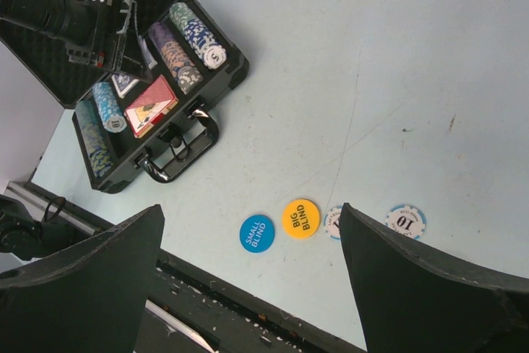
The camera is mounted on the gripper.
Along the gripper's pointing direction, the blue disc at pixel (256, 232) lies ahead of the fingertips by 5.0 inches.
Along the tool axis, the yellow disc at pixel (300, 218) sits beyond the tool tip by 5.1 inches.
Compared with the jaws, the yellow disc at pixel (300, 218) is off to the right.
